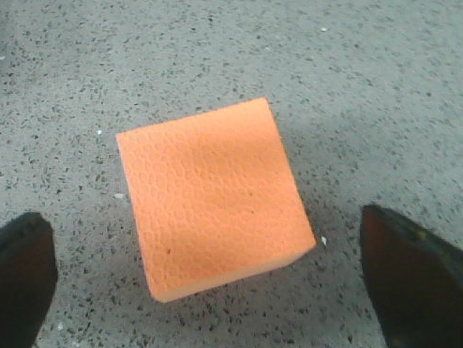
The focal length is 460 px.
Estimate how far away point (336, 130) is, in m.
0.238
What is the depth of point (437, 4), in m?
0.268
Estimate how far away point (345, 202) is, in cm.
22.4
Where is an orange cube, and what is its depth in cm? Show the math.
Position in the image: (220, 217)
Edges: (192, 117), (236, 279)
Size in pixels = sqrt((236 - 192)^2 + (279 - 117)^2) = 168 px
Actual size: about 6.0 cm
Distance from the camera = focal length * actual size / size in pixels = 460 * 6.0 / 168 = 16.4 cm
